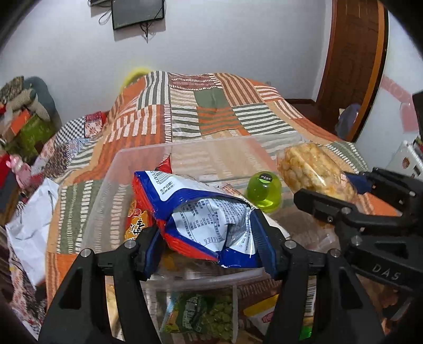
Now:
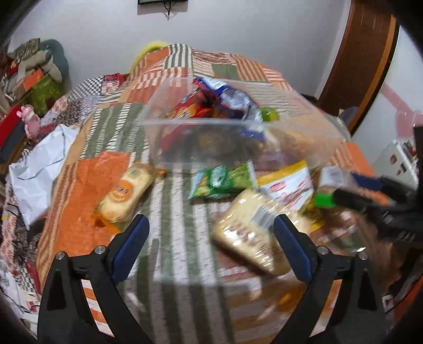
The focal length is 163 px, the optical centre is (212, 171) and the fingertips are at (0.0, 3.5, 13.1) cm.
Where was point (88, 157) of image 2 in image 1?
[63, 253]
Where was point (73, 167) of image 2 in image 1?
[54, 258]
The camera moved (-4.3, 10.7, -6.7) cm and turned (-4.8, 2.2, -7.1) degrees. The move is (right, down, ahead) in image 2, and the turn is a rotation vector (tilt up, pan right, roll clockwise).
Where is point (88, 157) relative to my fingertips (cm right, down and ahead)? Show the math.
Same point in image 1: (63, 253)
Lens distortion: too large to triangulate
Estimated depth ≈ 21.0 cm
Right of the camera ≈ -20.3 cm
Down from the camera ≈ -2.2 cm
Offset = (right, down, depth) − fingertips = (-20.3, -2.2, 21.0) − (0.0, 3.5, 13.1) = (-20.3, -5.7, 7.9) cm
Between the fingers? no
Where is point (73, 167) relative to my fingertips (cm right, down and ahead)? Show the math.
Same point in image 1: (54, 258)
Lens distortion: too large to triangulate
Estimated depth ≈ 20.6 cm
Right of the camera ≈ -24.2 cm
Down from the camera ≈ -0.5 cm
Offset = (right, down, depth) − fingertips = (-24.2, -0.5, 20.6) − (0.0, 3.5, 13.1) = (-24.2, -4.0, 7.5) cm
Between the fingers? no
